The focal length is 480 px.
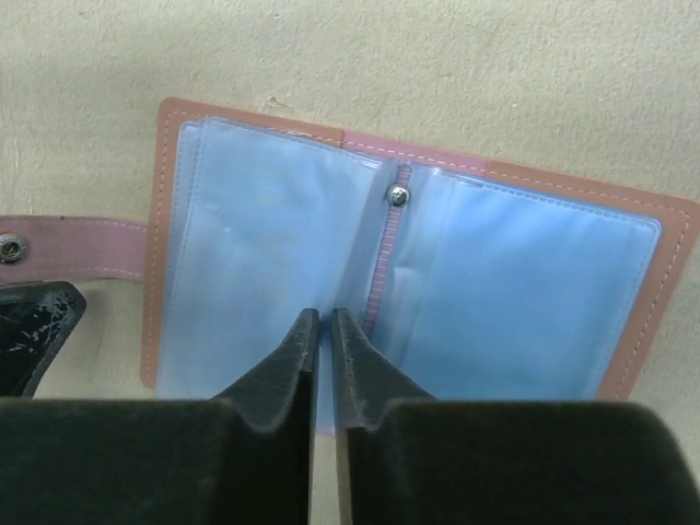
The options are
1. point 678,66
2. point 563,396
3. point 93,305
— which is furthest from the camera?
point 93,305

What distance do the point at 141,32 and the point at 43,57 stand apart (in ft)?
0.12

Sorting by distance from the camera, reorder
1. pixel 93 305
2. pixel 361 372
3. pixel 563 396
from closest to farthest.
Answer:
1. pixel 361 372
2. pixel 563 396
3. pixel 93 305

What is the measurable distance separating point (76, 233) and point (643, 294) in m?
0.18

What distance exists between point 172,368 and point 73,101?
97 millimetres

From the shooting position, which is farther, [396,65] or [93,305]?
[93,305]

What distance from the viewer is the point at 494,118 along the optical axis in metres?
0.14

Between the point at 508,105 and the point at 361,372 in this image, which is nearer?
the point at 361,372

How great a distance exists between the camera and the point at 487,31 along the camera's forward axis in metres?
0.13

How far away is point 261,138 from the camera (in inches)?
5.68

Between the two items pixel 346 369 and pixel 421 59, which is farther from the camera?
pixel 421 59

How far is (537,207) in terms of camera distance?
0.14 metres

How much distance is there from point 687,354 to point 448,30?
0.391 feet

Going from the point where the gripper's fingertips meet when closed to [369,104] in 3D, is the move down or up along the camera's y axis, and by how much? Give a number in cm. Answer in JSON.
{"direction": "up", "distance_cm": 6.4}

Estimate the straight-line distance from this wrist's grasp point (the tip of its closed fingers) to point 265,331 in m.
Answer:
0.02

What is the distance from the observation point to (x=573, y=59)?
0.430 feet

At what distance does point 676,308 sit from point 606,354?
2.4 centimetres

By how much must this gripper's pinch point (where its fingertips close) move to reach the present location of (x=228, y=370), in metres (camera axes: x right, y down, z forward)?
(-0.034, 0.019, 0.012)

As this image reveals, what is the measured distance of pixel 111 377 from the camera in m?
0.18

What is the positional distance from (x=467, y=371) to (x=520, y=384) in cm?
1.7

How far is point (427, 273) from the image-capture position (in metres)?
0.14

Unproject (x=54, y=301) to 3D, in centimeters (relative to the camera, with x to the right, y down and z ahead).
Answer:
(-9.0, 1.2, 14.0)

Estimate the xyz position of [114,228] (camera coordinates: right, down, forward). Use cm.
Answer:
(-8.1, -1.2, 16.0)

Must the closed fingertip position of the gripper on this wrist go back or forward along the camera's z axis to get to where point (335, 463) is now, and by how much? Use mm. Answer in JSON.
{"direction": "back", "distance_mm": 101}

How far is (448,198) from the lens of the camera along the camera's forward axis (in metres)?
0.14

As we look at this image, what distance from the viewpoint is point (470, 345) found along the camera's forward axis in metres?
0.15

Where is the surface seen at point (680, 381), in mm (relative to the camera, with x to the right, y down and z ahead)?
(101, 36, 148)
